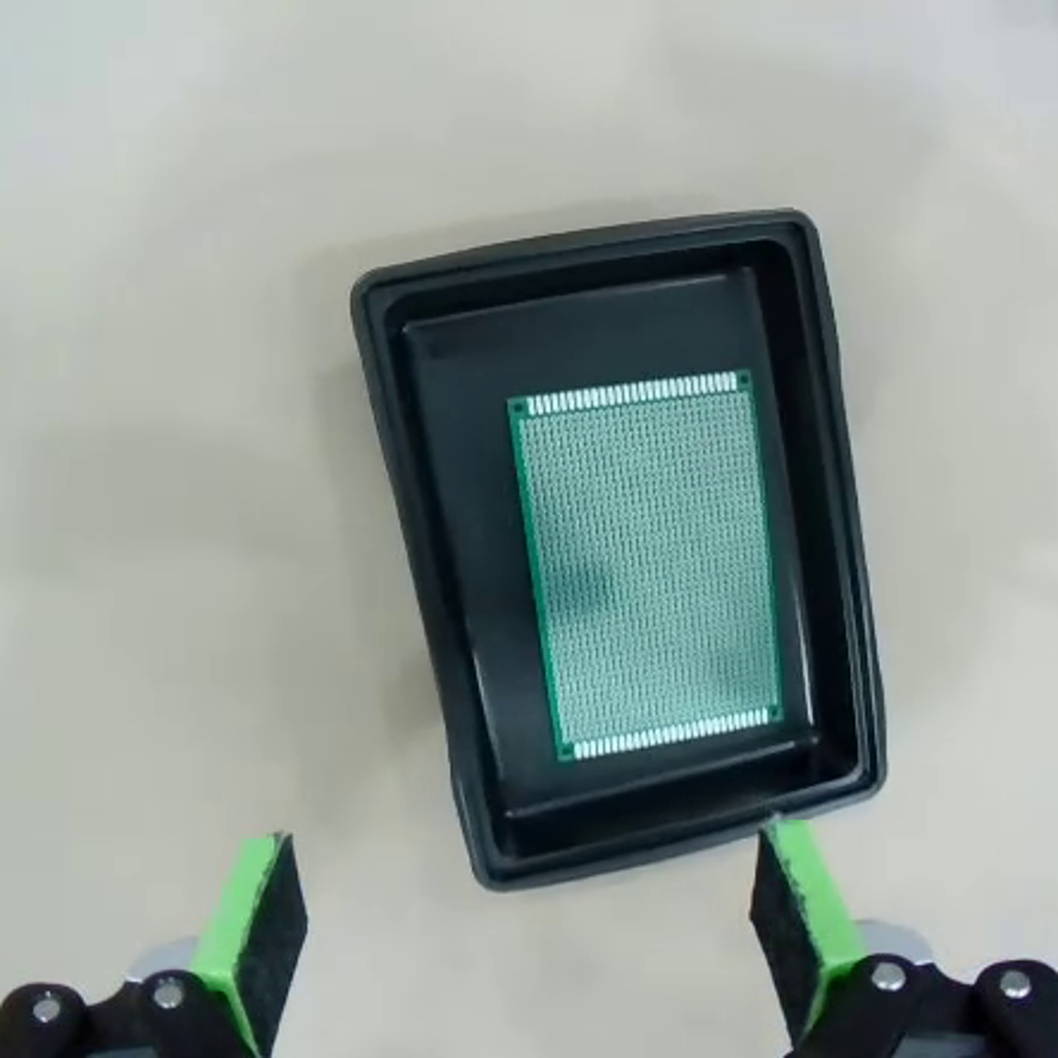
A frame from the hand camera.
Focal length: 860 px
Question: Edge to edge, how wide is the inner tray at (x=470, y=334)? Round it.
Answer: Approx. 13 centimetres.

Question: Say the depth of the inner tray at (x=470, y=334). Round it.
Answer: Approx. 26 centimetres.

